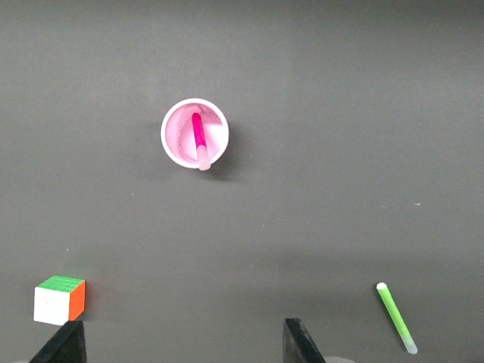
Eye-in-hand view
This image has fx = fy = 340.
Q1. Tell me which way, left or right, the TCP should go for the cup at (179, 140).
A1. Left.

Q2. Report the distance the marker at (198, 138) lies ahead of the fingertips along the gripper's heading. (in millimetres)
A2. 320 millimetres.

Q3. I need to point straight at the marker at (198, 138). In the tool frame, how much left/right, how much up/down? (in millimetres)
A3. Left: 2 millimetres / up: 139 millimetres.

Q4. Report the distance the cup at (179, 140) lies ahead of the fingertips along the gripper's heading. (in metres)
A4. 0.381 metres.

